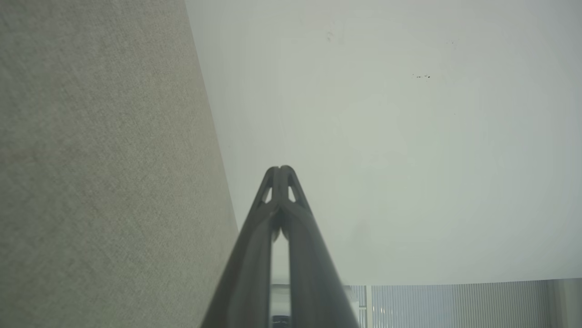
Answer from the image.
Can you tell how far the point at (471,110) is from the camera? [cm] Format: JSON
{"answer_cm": 56.0}
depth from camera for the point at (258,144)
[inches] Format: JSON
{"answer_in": 27.5}
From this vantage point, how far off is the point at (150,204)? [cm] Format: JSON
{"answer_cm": 21.4}
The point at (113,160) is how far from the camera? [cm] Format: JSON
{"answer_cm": 17.3}
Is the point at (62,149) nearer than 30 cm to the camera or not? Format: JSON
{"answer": true}
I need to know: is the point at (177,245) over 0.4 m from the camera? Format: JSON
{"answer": false}
